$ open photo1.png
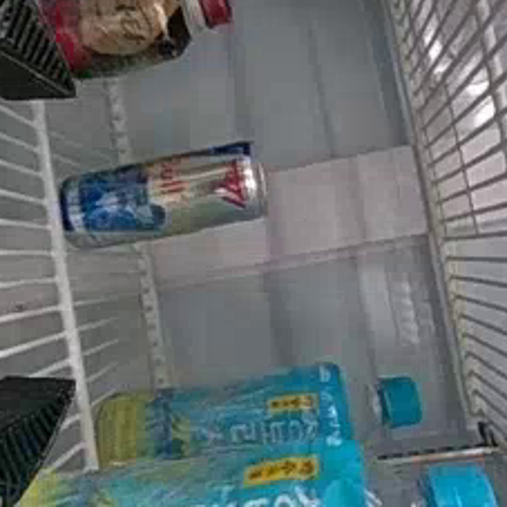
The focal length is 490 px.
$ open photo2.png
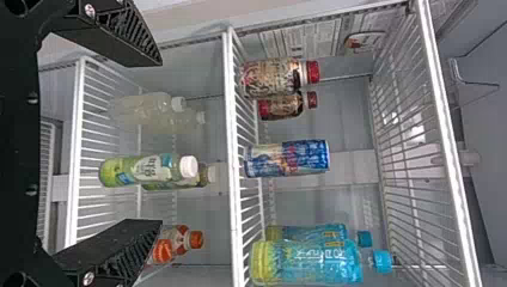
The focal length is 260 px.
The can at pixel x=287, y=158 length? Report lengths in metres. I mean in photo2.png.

~0.132 m.

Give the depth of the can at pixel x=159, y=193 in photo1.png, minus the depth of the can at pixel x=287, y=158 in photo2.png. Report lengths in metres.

-0.094 m.

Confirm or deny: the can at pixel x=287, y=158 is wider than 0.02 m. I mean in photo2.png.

Yes.

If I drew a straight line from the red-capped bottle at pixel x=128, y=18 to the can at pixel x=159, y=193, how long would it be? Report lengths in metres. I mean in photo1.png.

~0.124 m.

